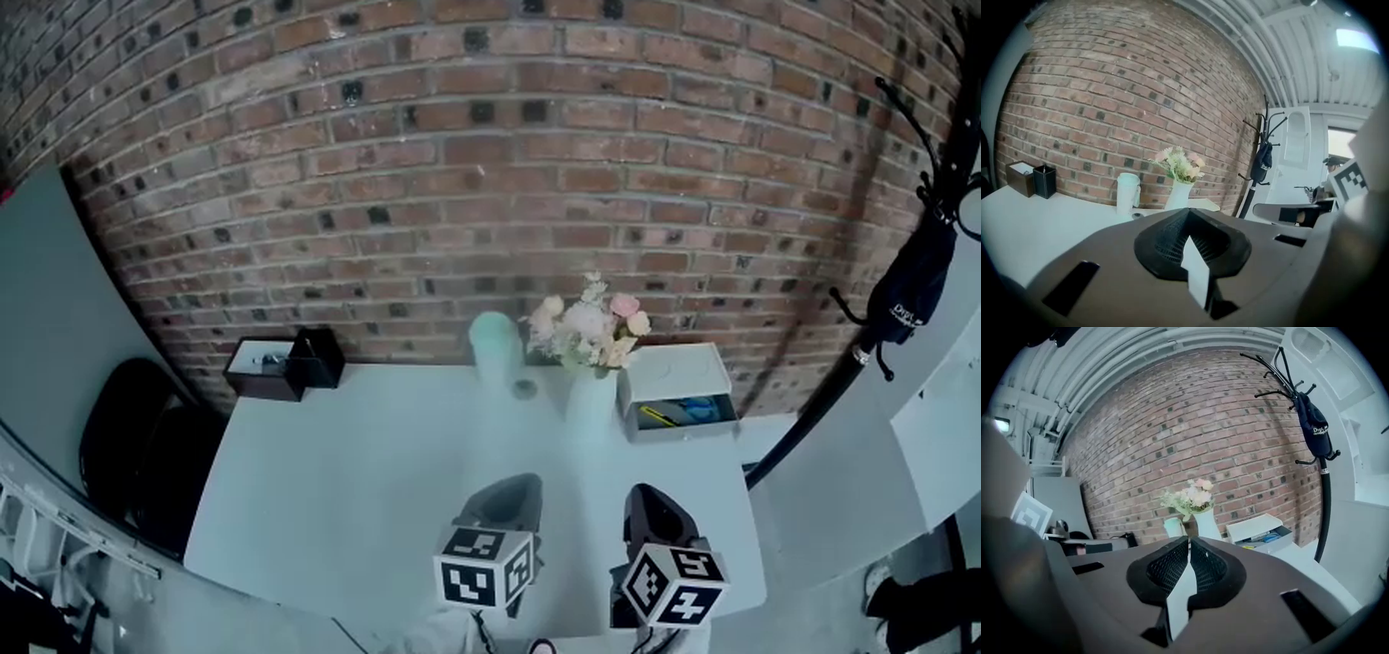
Which is further off, the flowers near (1178, 164) or the point at (1232, 171)? -> The point at (1232, 171).
Which is further off, the point at (1215, 99) or the point at (1214, 227)? -> The point at (1215, 99).
Which is further off, the point at (1190, 139) or the point at (1157, 125)? -> The point at (1190, 139).
Would the point at (1116, 108) be more than 0.14 m from the camera in this shot? -> Yes.
What is the direct line distance between the point at (1190, 139) and the point at (1110, 100)? (Unit: m) -> About 0.465 m.
Tell me how far it is between the point at (1215, 99) and the flowers near (1178, 164). (Unit: m) -> About 0.607 m.
